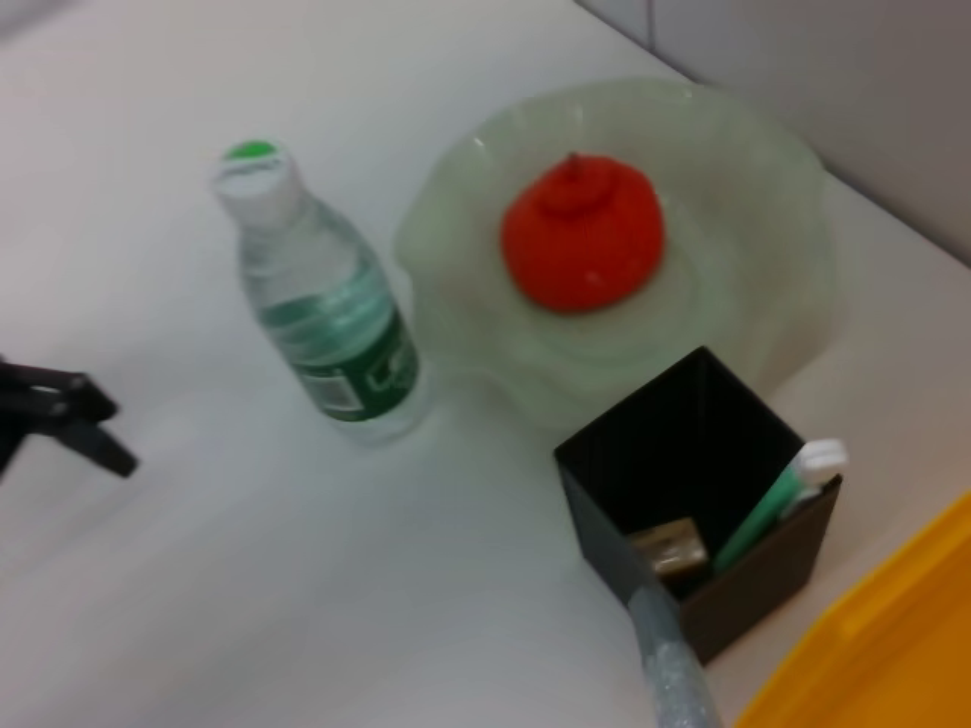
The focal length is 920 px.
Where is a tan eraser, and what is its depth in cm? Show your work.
Pixel: (669, 549)
Endpoints: (661, 525), (678, 576)
Size in pixels = sqrt((678 - 661)^2 + (576 - 525)^2) = 54 px
Actual size: about 2.3 cm
Distance = focal length * actual size / size in pixels = 920 * 2.3 / 54 = 39.2 cm
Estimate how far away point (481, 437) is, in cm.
47.1
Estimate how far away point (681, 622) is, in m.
0.317
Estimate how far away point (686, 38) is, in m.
0.563
